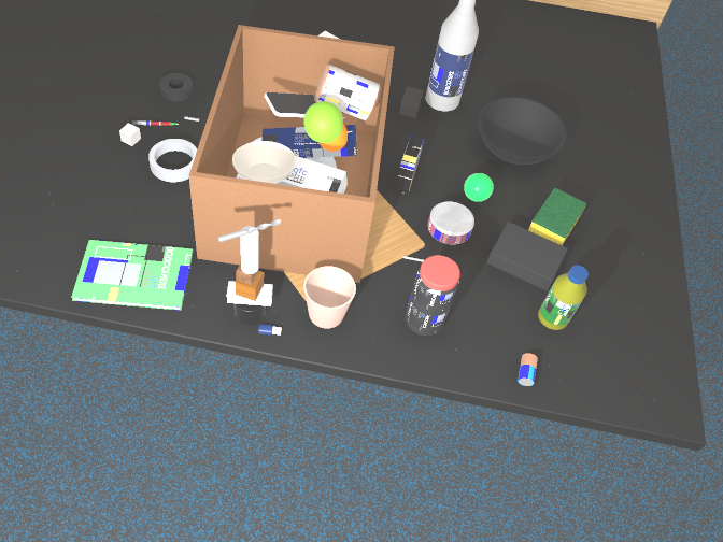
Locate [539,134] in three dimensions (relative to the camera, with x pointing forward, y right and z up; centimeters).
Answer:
(164.9, 37.9, 29.0)

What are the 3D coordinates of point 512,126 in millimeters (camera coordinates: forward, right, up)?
(1663, 325, 312)

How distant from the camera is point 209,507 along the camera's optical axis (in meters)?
1.726

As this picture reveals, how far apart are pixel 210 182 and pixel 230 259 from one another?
0.660ft

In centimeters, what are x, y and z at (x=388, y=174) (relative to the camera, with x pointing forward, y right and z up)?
(155.4, 5.5, 19.6)

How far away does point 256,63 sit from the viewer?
1499 millimetres

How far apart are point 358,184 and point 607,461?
3.168ft

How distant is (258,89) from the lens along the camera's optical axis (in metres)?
1.551

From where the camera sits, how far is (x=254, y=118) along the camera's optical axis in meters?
1.605

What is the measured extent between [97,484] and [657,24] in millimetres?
1775

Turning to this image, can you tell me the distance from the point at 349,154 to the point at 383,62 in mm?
186

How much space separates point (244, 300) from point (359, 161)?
0.446 metres

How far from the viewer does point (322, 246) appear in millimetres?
1312

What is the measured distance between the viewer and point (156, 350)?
1.948m

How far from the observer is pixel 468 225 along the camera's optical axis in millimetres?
1450

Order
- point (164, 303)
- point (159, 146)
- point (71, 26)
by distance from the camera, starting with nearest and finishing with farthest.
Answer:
point (164, 303)
point (159, 146)
point (71, 26)

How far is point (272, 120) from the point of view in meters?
1.607

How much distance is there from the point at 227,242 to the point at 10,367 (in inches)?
35.23

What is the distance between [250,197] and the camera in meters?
1.228

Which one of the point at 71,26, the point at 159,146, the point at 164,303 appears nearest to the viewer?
the point at 164,303

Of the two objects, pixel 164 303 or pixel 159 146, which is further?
pixel 159 146

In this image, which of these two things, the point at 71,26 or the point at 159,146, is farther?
the point at 71,26
